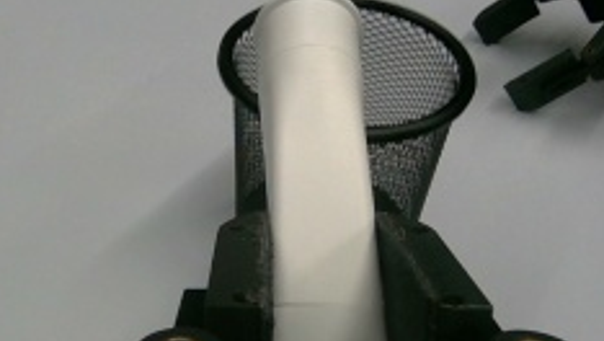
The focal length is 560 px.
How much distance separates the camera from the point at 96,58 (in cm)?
37.4

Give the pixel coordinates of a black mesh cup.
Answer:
(398, 78)

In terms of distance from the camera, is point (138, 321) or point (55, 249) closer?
point (138, 321)

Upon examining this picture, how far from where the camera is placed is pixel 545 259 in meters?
0.268

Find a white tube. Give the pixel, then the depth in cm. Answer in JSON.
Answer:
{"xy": [313, 171], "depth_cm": 13.2}

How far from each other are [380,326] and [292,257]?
0.077ft

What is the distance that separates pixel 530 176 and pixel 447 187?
4.8cm

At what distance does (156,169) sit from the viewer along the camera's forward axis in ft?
0.981

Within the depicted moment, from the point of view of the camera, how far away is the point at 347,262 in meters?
0.109

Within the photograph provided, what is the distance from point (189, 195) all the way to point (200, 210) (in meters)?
0.013

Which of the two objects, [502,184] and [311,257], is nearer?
[311,257]

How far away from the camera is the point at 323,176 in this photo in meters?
0.131

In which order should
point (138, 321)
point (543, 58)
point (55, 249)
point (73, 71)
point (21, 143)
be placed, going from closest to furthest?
1. point (138, 321)
2. point (55, 249)
3. point (21, 143)
4. point (73, 71)
5. point (543, 58)

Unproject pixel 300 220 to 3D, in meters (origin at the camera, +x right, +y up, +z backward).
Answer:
(0.000, -0.011, -0.119)

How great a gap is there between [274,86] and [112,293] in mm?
131

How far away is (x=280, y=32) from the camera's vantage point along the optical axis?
0.171 meters

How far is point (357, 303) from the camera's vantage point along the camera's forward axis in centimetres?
10.0

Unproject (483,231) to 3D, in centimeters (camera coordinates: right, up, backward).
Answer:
(8.9, -3.0, -27.8)

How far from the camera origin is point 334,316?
0.321 ft
